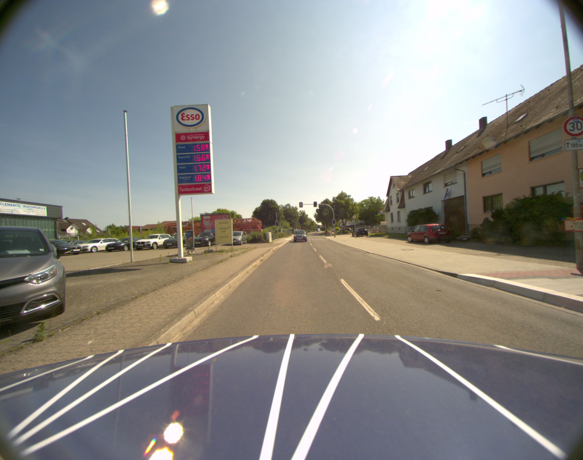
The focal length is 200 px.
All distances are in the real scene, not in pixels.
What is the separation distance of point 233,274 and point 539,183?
1797cm

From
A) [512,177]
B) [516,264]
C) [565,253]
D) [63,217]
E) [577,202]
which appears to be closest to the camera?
[516,264]

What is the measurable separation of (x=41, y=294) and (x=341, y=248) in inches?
652

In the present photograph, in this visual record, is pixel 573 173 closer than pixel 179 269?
No

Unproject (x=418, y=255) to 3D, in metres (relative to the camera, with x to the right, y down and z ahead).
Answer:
(6.95, 1.27, 11.31)

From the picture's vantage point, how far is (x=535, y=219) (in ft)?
32.6

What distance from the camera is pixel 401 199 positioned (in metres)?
32.6

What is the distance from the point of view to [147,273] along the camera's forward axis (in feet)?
25.1

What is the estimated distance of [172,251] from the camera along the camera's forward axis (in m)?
18.6

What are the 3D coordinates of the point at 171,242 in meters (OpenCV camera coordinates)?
(-12.76, 1.11, 21.60)

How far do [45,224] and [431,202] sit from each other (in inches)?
1676

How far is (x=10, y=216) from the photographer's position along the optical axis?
1878cm

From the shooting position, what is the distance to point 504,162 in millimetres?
14347

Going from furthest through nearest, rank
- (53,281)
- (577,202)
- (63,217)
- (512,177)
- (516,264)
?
(63,217) > (512,177) > (577,202) > (516,264) > (53,281)

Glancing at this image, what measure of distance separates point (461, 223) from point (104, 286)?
1008 inches

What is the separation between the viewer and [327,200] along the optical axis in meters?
67.9

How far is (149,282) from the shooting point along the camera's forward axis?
6.46 metres

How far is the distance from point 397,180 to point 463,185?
16.3 meters

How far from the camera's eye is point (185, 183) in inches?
367

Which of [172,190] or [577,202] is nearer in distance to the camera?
[172,190]

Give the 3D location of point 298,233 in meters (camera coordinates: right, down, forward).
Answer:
(0.86, 0.17, 30.47)

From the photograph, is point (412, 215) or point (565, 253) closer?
point (565, 253)

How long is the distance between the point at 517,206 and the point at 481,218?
22.1ft
